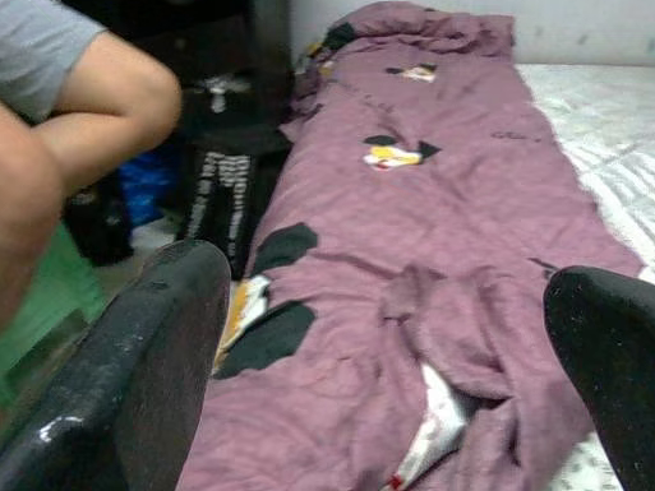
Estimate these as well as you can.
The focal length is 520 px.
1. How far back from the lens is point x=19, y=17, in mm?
740
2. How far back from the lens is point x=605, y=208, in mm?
670
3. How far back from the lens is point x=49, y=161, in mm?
606
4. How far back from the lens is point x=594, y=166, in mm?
785
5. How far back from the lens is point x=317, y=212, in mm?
640
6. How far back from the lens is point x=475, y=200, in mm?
651
